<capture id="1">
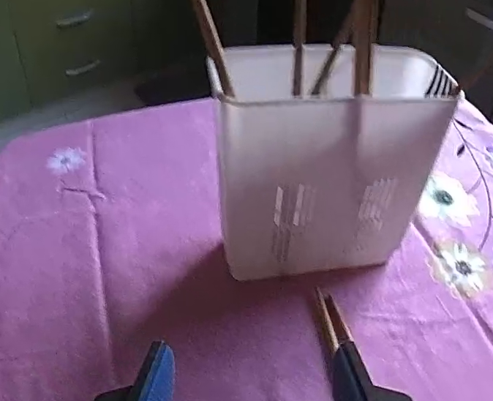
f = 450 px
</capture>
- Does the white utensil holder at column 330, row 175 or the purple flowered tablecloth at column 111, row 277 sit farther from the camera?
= purple flowered tablecloth
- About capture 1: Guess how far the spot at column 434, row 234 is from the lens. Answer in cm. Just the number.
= 37.5
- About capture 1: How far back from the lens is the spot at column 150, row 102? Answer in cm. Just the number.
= 184.0
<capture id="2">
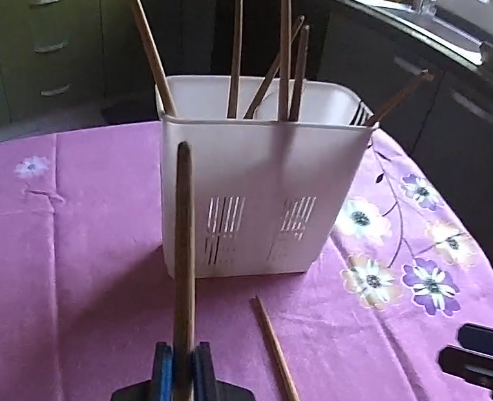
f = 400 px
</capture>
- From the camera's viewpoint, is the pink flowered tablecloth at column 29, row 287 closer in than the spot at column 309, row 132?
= No
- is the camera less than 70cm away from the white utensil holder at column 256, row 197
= Yes
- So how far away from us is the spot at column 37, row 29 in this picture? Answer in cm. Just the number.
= 141.3
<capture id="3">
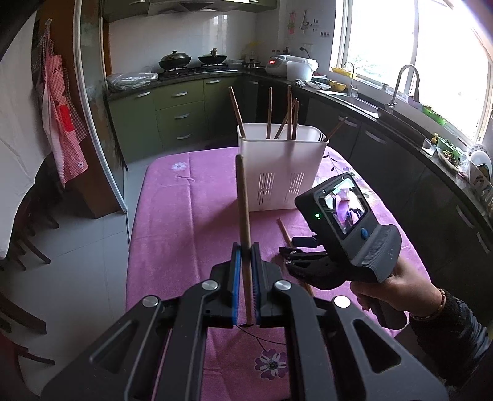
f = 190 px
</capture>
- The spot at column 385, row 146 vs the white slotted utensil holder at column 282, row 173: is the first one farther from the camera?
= Yes
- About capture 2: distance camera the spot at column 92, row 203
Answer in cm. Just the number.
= 38.5
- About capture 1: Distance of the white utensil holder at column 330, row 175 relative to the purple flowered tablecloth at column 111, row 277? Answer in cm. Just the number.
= 18.6
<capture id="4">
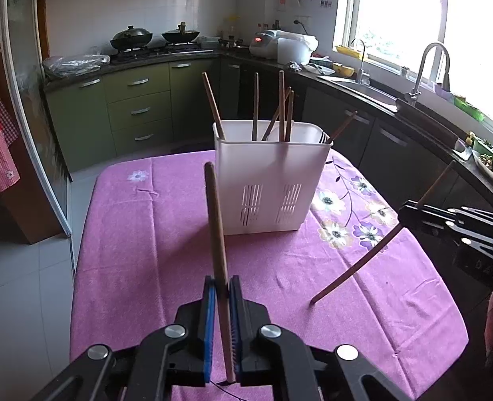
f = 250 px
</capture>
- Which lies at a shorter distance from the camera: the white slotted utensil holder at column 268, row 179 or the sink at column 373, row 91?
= white slotted utensil holder
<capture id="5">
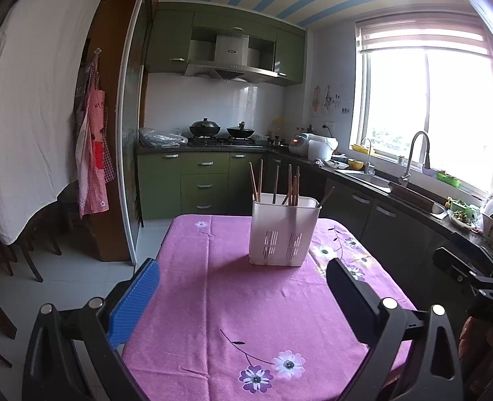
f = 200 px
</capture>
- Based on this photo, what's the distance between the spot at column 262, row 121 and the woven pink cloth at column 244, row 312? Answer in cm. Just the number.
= 249.0
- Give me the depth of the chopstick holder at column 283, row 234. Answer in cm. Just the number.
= 43.0
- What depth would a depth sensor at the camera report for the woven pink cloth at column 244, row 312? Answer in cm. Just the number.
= 33.1
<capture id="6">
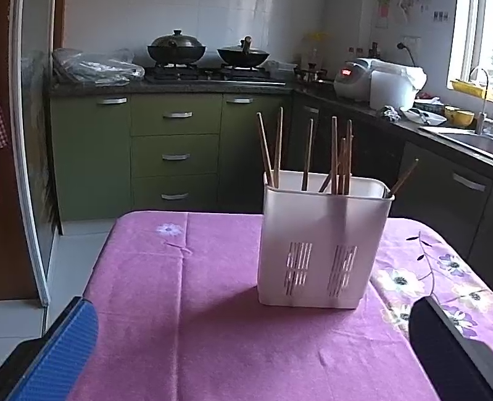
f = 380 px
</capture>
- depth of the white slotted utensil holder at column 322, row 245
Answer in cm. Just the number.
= 42.5
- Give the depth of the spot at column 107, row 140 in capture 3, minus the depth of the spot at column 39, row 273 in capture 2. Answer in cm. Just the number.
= 82.7
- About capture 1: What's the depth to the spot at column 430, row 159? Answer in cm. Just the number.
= 27.0
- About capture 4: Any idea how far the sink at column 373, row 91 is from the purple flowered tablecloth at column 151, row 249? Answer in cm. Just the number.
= 142.5
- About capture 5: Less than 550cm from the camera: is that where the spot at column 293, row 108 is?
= Yes
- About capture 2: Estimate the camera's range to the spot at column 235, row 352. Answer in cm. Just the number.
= 29.1
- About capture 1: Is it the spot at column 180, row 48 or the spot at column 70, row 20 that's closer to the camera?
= spot at column 70, row 20
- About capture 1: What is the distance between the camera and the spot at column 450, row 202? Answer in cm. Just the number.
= 40.6
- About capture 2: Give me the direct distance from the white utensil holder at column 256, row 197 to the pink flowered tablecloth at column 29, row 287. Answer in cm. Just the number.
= 20.6
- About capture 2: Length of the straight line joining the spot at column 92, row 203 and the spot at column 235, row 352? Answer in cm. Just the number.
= 21.1
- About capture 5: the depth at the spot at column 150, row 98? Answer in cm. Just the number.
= 189.8
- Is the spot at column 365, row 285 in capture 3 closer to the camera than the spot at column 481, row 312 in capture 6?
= Yes
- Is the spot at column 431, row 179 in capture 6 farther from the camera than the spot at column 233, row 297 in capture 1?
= Yes
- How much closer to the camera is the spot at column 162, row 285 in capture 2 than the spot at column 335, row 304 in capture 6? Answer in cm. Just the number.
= 14.0
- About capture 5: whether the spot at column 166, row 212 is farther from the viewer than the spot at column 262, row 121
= No
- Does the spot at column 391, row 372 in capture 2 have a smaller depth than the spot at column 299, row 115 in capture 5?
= Yes
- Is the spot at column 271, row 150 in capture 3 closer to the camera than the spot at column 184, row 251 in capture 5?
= Yes
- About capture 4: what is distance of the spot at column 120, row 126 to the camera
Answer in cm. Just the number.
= 157.3
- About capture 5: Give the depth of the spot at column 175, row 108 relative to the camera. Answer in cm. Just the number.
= 204.4
